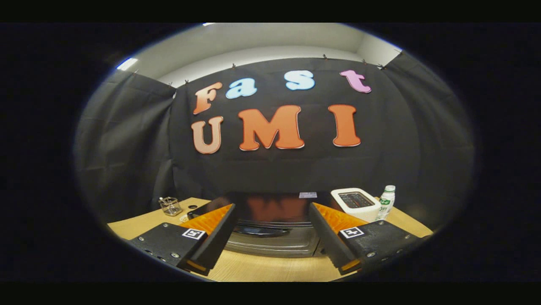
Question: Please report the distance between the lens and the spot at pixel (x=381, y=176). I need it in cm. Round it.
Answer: It's 68 centimetres away.

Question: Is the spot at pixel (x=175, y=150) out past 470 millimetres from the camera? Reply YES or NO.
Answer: YES.

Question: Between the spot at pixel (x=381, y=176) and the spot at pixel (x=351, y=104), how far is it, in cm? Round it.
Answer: Roughly 55 centimetres in a straight line.

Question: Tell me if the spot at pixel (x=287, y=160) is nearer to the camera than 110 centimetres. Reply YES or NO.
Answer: YES.

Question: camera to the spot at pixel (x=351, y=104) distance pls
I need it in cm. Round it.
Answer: I'd say 69 centimetres.

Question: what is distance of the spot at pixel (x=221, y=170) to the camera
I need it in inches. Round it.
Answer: The spot at pixel (x=221, y=170) sits about 35 inches away.

